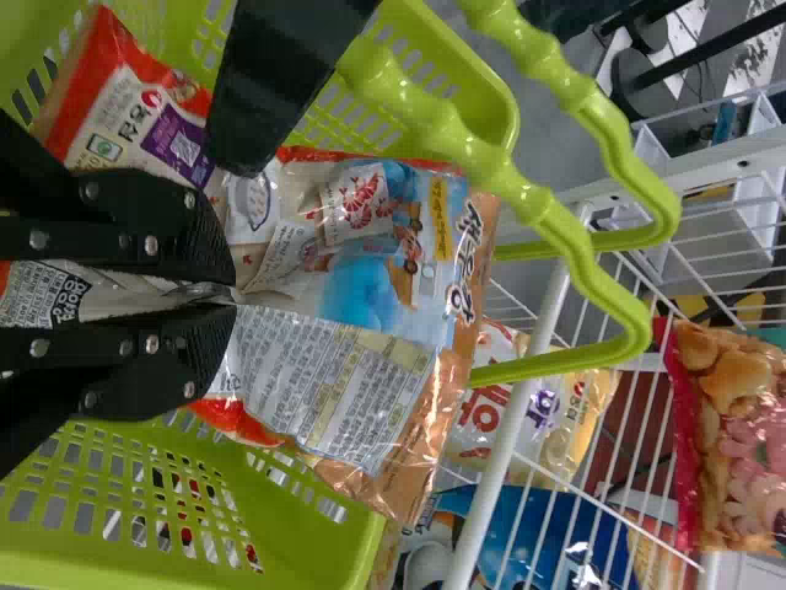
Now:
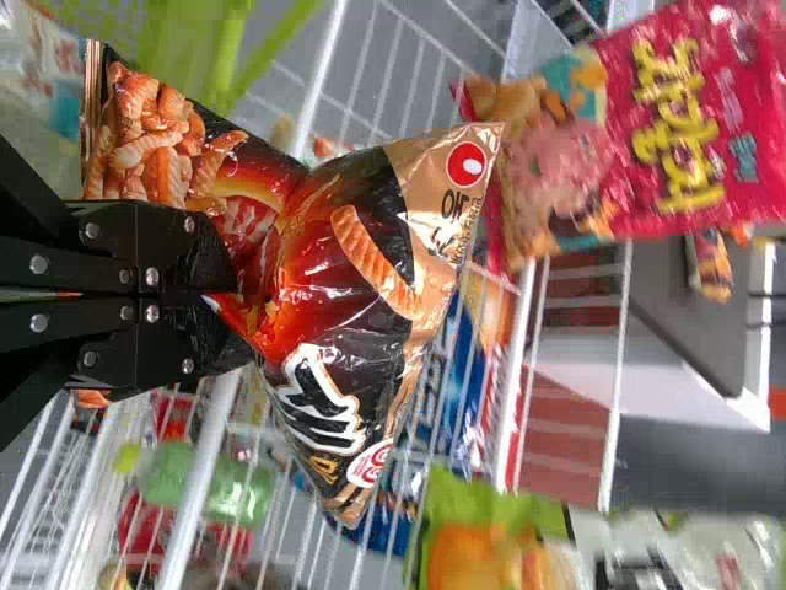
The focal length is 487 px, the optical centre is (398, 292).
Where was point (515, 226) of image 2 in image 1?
[723, 513]
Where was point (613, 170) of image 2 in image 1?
out of view
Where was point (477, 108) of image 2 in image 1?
[689, 363]
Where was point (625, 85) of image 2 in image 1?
out of view
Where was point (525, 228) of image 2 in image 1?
[738, 519]
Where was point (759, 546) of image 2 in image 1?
out of view
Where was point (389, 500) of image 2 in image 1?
out of view
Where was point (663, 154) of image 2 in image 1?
out of view
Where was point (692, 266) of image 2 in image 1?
out of view
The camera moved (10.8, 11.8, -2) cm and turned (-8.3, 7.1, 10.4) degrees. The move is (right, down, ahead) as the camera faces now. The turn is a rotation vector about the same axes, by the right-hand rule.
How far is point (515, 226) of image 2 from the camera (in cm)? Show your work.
Match in image 1: (723, 513)
Lens distortion: small
Corrected for the turn = (723, 513) rotated by (8.3, -7.1, -10.4) degrees = (655, 372)
Disparity in y = 372 - 226 = 146 px
Pixels from centre = 372 - 292 = 80 px
Depth = (focal length * move down - pixels from centre * move ahead) / disparity = (487 * 11.8 - 80 * (-2)) / 146 = (5746.6 - (-160)) / 146 = 5906.6 / 146 = 40.5 cm
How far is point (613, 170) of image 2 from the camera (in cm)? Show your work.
Match in image 1: out of view, so can't triangulate
Estimated depth ≈ 36.3 cm
